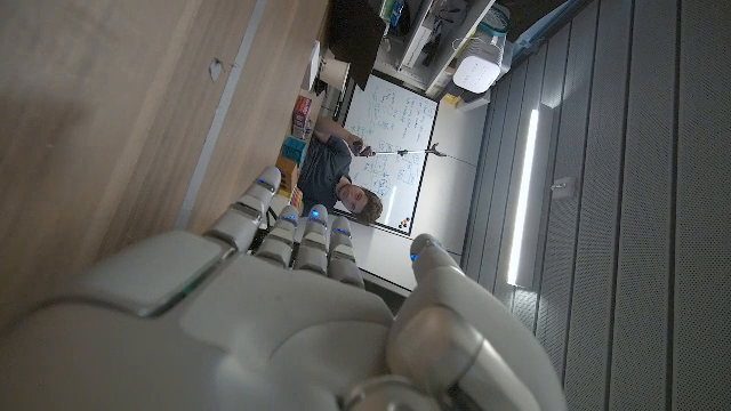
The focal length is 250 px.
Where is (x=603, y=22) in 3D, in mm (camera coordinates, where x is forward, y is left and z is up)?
(1667, -1601, 1154)

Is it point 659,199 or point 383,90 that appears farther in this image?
point 383,90

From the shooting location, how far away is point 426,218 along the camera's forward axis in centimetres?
238.8

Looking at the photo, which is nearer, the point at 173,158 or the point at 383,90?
the point at 173,158

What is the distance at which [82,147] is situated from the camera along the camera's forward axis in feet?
0.386

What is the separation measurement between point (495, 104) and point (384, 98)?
1185 millimetres

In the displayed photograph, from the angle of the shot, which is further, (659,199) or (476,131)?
(476,131)

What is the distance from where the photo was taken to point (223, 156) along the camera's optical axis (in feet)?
0.862

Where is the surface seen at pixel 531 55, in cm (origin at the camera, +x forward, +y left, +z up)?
(225.6, -152.5, 128.9)

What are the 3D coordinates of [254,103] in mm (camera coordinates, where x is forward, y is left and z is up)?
(307, 129, 121)

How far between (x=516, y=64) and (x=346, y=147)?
1957 millimetres

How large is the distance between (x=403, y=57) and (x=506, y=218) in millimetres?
1534

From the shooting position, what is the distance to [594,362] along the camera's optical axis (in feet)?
4.336

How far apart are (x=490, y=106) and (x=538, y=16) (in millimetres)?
734

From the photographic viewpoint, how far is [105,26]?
113 millimetres

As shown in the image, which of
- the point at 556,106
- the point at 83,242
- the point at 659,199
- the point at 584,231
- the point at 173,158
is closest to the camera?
the point at 83,242

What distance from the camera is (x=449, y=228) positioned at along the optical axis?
96.04 inches

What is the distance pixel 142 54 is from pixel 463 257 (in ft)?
8.809

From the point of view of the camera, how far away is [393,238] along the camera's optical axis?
242.5 centimetres

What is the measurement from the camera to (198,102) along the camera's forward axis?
19.5 centimetres

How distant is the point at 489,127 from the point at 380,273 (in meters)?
1.730

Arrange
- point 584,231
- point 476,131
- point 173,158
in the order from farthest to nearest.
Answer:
point 476,131, point 584,231, point 173,158

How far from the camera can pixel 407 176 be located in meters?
2.221
